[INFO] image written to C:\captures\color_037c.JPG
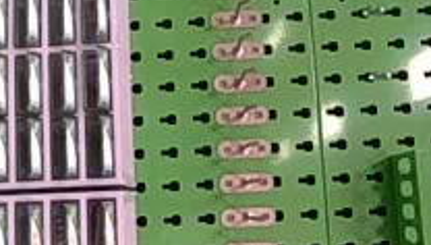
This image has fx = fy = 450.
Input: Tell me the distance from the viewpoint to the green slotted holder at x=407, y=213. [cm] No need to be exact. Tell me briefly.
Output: Roughly 62 cm from the viewpoint.
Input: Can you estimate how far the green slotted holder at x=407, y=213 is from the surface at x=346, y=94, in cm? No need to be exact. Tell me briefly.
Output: It comes to 19 cm.
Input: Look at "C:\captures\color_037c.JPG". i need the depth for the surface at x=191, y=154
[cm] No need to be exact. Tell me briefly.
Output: I'd estimate 66 cm.
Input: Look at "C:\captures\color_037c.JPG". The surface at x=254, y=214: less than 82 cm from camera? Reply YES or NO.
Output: YES
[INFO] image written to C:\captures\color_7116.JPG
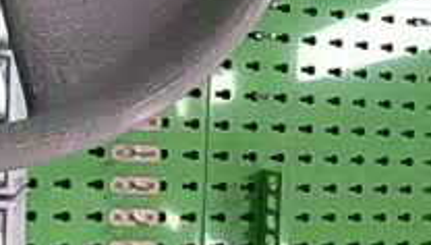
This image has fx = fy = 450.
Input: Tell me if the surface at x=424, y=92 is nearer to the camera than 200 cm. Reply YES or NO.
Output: YES
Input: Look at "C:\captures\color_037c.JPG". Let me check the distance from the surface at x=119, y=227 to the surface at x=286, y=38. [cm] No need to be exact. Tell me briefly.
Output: Somewhere around 39 cm.
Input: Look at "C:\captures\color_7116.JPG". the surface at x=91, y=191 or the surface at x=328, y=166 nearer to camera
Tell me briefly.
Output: I'd say the surface at x=91, y=191.
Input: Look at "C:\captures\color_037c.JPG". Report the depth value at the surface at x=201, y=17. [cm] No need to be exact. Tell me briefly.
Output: 70 cm from the camera.
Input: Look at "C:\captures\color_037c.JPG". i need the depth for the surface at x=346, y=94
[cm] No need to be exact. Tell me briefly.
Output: Its depth is about 69 cm.
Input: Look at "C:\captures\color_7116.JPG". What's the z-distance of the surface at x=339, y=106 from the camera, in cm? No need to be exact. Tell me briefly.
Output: The surface at x=339, y=106 sits about 79 cm away.
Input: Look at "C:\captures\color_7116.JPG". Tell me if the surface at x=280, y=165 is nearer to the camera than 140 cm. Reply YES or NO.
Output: YES
